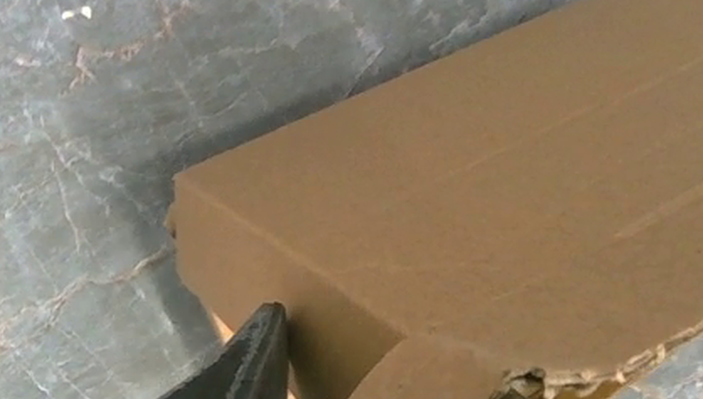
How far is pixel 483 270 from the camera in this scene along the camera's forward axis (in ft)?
0.41

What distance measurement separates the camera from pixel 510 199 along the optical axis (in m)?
0.14

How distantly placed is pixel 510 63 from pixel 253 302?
0.11m

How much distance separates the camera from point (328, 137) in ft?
0.68

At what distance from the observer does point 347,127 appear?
210mm

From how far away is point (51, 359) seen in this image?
23.8 cm

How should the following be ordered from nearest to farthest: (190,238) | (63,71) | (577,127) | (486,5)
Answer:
(577,127) → (190,238) → (63,71) → (486,5)

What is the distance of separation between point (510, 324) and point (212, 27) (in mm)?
179

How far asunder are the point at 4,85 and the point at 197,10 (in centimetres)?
6.7

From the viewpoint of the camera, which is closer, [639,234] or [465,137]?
[639,234]

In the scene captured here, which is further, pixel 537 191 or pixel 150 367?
pixel 150 367

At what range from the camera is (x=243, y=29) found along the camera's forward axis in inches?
10.12

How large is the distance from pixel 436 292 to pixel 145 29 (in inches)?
6.47

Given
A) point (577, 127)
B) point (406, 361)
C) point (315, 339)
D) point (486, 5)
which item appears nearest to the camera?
point (406, 361)

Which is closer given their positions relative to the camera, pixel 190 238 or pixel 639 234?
pixel 639 234

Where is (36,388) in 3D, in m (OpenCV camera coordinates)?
(-0.104, 0.062, 0.236)

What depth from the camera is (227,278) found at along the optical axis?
0.18m

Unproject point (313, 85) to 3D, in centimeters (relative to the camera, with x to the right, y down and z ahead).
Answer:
(-1.4, -4.2, 26.8)

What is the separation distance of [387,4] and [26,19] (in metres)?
0.13

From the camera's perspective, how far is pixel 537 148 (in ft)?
0.53

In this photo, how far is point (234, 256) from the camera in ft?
0.58

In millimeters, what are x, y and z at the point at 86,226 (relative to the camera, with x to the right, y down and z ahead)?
(-87, 9, 240)
